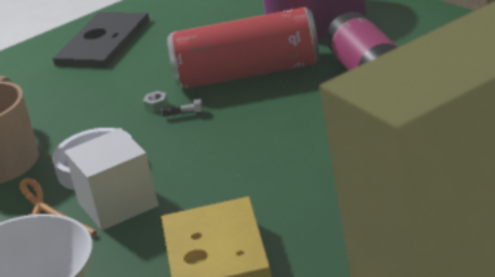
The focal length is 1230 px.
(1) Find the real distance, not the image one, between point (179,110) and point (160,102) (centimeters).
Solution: 2.7
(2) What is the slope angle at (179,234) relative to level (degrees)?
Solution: 0
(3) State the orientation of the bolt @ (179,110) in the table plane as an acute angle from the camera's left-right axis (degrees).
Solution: 0
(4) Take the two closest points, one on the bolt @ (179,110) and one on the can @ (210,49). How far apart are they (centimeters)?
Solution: 2.9
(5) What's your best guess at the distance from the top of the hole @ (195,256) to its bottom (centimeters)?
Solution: 0.6
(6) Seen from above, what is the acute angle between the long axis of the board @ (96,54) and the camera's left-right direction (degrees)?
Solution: 69
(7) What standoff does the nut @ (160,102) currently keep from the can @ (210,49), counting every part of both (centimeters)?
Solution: 1.4
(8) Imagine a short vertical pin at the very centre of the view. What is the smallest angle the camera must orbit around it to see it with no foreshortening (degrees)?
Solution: 31
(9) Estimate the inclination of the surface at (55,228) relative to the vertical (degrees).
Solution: 23
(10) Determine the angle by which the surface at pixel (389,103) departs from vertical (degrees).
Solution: 90
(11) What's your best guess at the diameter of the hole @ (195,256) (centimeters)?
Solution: 1.8
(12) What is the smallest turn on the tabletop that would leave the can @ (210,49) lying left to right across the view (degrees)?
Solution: 5
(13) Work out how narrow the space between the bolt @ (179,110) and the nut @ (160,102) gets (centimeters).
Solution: 1.3
